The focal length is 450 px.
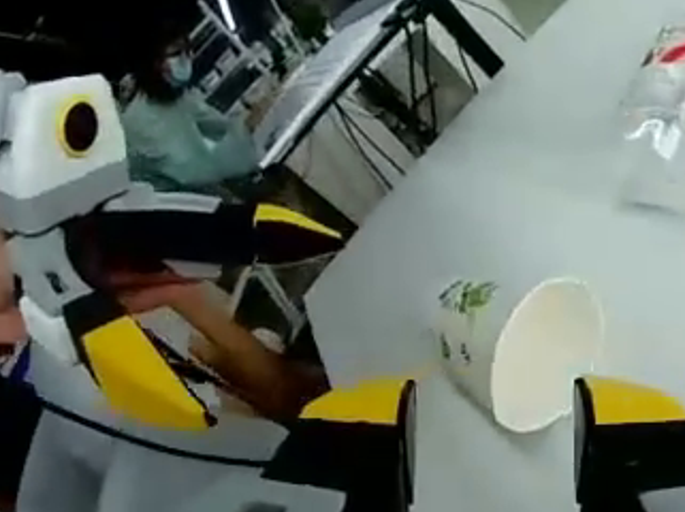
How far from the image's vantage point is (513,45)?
1.767 metres

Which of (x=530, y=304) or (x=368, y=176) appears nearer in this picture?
(x=530, y=304)

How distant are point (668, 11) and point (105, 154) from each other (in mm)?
453

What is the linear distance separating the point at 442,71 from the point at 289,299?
49.87 inches

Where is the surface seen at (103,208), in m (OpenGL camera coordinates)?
(-0.129, 0.018, -0.214)

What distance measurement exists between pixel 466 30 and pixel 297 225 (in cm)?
51.9

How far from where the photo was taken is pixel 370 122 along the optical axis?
164.3 centimetres

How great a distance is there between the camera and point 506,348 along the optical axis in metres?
0.175

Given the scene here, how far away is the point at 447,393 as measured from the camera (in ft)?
0.877

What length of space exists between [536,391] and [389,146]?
1.573 metres

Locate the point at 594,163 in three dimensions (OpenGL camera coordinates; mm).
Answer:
(172, 62, -270)

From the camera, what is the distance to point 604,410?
3.07 inches

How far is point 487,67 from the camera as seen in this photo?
61.5cm

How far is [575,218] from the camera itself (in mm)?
258

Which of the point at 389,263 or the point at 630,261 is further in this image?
the point at 389,263

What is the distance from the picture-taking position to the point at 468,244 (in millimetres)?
338

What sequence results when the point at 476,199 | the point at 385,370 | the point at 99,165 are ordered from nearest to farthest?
the point at 99,165 → the point at 385,370 → the point at 476,199

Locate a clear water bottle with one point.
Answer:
(679, 97)
